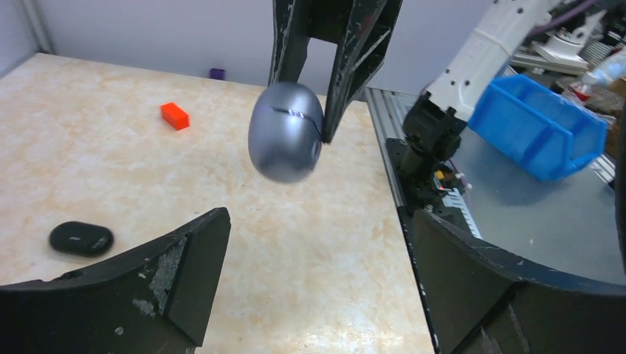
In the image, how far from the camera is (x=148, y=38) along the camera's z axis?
2.311 feet

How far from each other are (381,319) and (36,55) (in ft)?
2.675

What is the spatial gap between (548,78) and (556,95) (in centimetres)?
64.6

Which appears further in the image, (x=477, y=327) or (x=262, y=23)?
(x=262, y=23)

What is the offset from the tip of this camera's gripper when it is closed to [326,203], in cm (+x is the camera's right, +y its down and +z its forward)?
(1.3, 2.2, 35.3)

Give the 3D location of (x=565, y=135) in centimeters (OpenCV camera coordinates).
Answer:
(45.0, -7.6, 57.4)

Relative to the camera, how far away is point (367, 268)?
0.429 metres

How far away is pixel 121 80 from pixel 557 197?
89.9cm

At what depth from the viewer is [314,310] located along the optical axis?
375 mm

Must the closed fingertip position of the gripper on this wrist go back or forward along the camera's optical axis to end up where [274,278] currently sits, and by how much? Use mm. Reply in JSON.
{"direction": "forward", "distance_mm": 245}

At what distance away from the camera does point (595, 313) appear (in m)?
0.049

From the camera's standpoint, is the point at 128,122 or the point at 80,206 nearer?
the point at 80,206

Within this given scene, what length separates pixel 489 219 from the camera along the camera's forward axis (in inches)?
21.25

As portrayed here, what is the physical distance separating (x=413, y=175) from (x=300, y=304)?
0.983ft

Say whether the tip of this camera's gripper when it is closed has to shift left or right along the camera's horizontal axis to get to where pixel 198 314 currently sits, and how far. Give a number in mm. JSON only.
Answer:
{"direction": "left", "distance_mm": 43}

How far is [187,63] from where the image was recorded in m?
0.748

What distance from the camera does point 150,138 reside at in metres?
0.532

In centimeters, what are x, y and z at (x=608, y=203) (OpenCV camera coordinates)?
(58.8, 5.4, 63.8)

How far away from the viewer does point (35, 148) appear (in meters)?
0.469

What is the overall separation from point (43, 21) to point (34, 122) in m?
0.318

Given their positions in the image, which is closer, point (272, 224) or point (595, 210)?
point (272, 224)

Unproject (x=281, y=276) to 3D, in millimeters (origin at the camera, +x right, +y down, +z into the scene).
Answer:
(-46, 124, 398)

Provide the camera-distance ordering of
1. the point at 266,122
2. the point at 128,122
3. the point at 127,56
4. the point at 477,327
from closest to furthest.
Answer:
the point at 477,327 < the point at 266,122 < the point at 128,122 < the point at 127,56

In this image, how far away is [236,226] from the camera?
1.436 feet

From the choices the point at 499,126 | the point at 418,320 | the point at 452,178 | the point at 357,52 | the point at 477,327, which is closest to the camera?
the point at 477,327

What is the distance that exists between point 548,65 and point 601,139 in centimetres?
72.6

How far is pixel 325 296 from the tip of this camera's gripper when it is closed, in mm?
273
